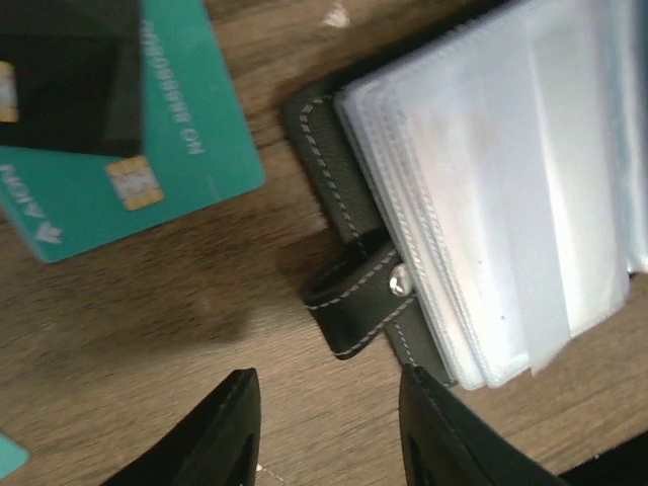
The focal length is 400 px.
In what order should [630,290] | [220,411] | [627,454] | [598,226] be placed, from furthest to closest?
[627,454]
[630,290]
[598,226]
[220,411]

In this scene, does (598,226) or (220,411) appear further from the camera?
(598,226)

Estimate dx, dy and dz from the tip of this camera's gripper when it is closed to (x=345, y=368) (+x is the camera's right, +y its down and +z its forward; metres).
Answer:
(0.005, 0.003, 0.028)

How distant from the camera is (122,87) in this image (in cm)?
8.0

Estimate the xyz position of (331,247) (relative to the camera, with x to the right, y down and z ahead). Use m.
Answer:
(0.001, 0.000, 0.107)

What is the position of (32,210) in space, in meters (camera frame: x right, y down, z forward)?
(-0.063, -0.008, 0.084)

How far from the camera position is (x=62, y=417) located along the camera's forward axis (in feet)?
0.342

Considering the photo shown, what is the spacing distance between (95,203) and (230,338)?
1.89 inches

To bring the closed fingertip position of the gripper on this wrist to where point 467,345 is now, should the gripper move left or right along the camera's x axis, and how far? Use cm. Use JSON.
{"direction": "right", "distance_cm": 4.0}

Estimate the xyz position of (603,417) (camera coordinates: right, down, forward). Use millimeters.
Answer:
(121, 75, 172)

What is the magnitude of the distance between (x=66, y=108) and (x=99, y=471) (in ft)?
0.327

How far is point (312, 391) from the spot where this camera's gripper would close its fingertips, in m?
0.030

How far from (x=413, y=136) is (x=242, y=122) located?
0.038 metres

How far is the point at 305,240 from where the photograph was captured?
0.104 metres

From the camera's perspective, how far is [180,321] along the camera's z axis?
0.338 ft

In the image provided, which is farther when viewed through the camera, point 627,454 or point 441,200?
point 627,454

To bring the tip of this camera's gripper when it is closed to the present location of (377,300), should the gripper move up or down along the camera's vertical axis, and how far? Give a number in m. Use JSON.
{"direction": "up", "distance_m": 0.021}

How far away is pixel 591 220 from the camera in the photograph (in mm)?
109

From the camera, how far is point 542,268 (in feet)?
0.359

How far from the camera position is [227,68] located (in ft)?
0.278

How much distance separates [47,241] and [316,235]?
0.203 feet

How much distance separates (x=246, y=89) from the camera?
0.087 metres

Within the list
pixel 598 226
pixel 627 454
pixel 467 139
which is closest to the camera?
pixel 467 139

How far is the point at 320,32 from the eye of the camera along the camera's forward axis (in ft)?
0.285

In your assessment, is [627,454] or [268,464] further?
[627,454]

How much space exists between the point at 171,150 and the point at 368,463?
12.4 centimetres

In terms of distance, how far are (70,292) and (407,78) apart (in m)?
0.090
